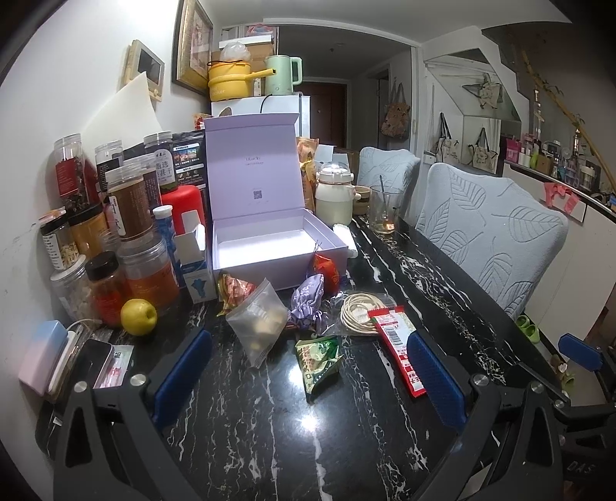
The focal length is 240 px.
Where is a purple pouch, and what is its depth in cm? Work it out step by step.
Position in the image: (308, 301)
Opposite edges: (299, 328), (312, 275)
Size in the image = sqrt((312 - 299)**2 + (328 - 275)**2) = 55 px
Real size ~ 7.0 cm
Distance = focal length * real size / size in the image = 240 * 7.0 / 55 = 30.5 cm
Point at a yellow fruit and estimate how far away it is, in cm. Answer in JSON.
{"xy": [139, 317], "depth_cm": 25.2}
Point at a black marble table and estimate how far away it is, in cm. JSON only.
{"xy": [270, 424], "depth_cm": 18.9}
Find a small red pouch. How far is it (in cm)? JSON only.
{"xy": [325, 268], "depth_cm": 32.1}
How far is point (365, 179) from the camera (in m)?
1.015
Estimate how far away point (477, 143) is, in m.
1.801
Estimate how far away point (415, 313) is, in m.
0.325
